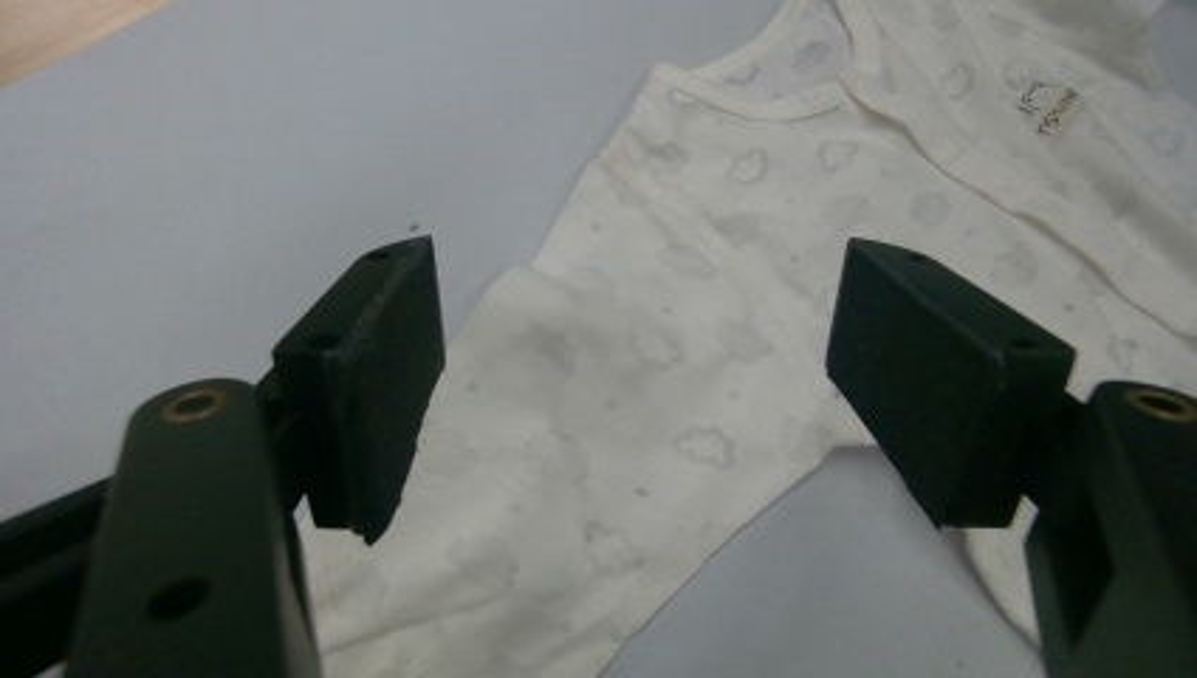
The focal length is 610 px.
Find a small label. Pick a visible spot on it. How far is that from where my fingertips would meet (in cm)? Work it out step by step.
Where the fingertips would meet: at (625, 312), depth ≈ 10.8 cm
Small label: at (1048, 105), depth ≈ 26.4 cm
Forward = object depth - fingertip depth = 26.4 - 10.8 = 15.6 cm
Right of the fingertips ≈ 19.1 cm
Down from the fingertips ≈ -9.7 cm
Distance = √(forward² + right² + down²) = √(15.6² + 19.1² + (-9.7)²) = 26.5 cm
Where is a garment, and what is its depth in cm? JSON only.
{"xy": [636, 411], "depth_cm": 19.5}
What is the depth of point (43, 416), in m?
0.18
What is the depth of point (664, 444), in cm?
19.1
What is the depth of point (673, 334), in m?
0.21
